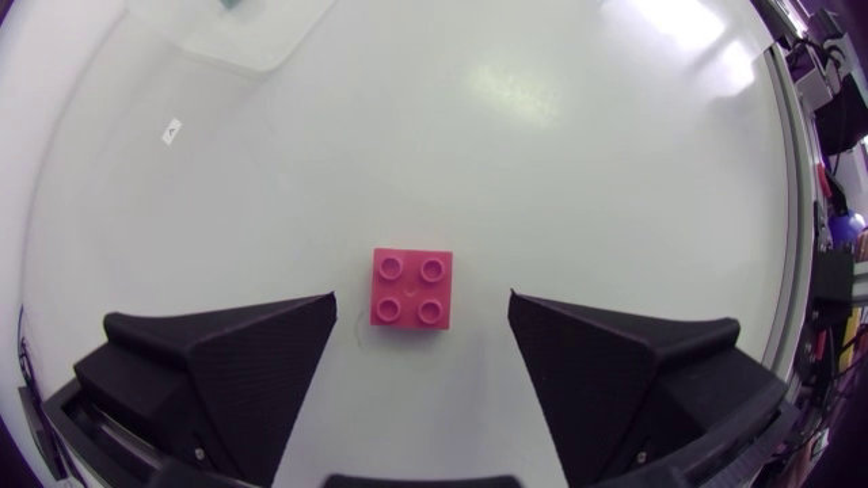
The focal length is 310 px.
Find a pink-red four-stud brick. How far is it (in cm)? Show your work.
Pixel: (412, 288)
Edges: (370, 287), (450, 291)
Span in pixels = sqrt((450 - 370)^2 + (291 - 287)^2) = 80 px
True span: about 3.2 cm
Depth = focal length * true span / span in pixels = 310 * 3.2 / 80 = 12.4 cm
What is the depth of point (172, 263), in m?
0.14
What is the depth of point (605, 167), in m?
0.14
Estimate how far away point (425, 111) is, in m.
0.15
